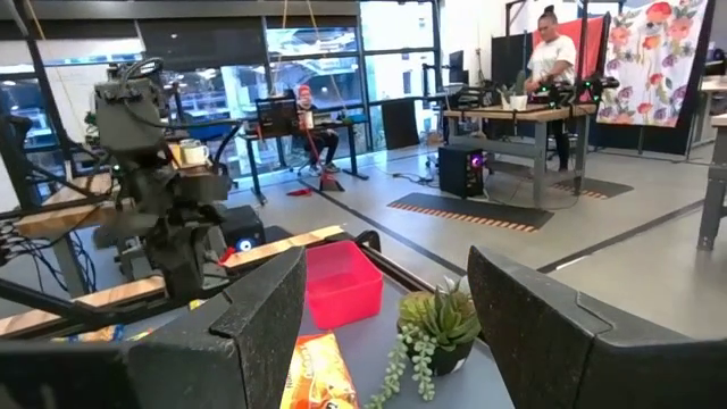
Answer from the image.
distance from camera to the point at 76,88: 1.79 meters.
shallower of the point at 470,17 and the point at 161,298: The point at 161,298.
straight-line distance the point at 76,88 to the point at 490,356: 2.14 meters.
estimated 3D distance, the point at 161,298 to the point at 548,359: 0.65 meters.
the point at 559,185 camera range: 3.20 meters.
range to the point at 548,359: 0.07 meters.
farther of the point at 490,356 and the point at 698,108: The point at 698,108.
